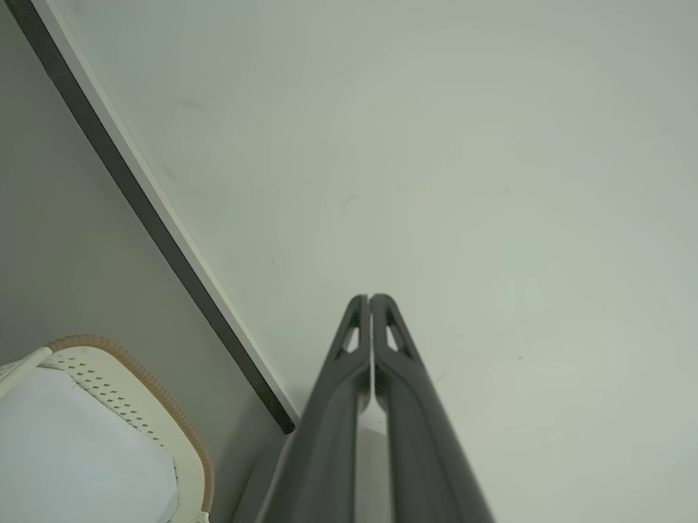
shallower of pixel column 126, row 64 and pixel column 212, row 302: pixel column 126, row 64
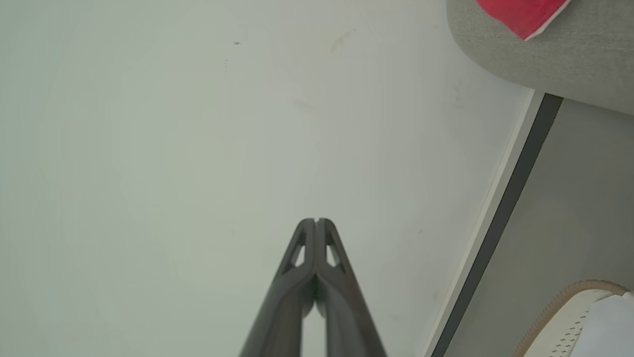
shallower of pixel column 587, row 351 and pixel column 415, row 46: pixel column 587, row 351
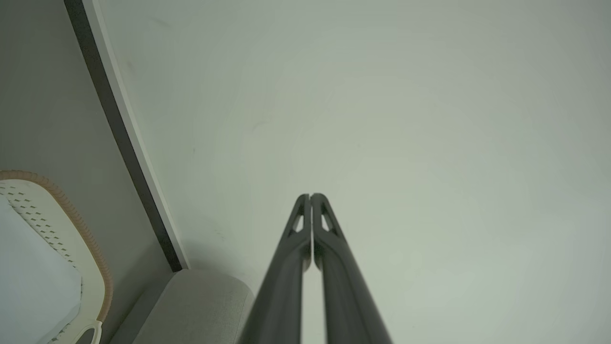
shallower of pixel column 79, row 309 and pixel column 471, row 120: pixel column 79, row 309
